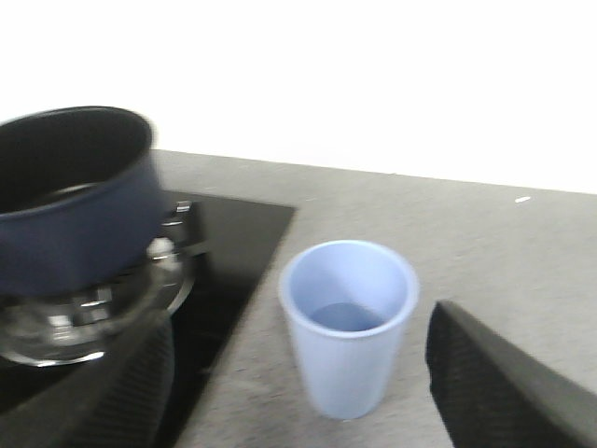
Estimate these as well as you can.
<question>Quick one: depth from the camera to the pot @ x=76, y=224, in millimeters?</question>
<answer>Around 316 millimeters.</answer>
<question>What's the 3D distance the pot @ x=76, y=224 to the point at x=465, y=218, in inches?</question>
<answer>Around 15.2 inches.</answer>
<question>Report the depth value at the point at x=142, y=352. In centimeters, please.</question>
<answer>Around 9.4 centimeters.</answer>
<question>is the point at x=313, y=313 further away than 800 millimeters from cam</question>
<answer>No.</answer>
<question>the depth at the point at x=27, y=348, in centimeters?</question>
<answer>Around 37.4 centimeters.</answer>
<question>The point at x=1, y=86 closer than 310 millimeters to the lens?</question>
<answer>No.</answer>
